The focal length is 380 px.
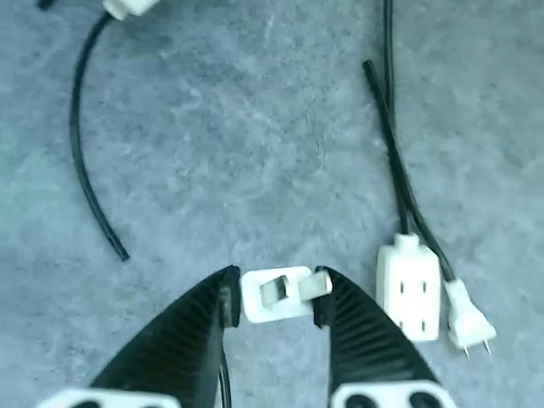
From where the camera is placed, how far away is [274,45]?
7.27 inches

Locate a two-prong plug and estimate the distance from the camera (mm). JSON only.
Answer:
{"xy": [468, 319], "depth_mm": 217}

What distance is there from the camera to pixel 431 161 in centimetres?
20.4

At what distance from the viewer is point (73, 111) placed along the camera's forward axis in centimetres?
18.7

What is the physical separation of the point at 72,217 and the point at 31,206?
0.066 feet

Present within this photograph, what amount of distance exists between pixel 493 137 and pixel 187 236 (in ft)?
0.560

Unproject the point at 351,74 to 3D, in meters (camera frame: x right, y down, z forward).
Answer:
(0.035, -0.064, 0.190)

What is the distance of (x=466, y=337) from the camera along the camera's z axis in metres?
0.219

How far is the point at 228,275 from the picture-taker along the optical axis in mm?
116

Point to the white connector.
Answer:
[284, 294]

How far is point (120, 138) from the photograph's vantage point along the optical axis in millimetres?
191

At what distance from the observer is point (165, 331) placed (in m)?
0.094

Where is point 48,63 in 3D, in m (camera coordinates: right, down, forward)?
(-0.110, -0.066, 0.181)

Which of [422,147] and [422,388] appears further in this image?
[422,147]

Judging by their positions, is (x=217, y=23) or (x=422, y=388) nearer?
(x=422, y=388)

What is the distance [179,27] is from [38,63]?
0.226 ft

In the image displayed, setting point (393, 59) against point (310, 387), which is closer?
point (393, 59)

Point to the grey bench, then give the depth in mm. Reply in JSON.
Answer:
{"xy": [256, 127], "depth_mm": 193}

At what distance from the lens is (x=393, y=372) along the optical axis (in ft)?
0.273

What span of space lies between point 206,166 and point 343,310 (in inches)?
4.67

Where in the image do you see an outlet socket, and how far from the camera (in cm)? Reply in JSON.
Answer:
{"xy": [407, 289], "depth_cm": 20.0}
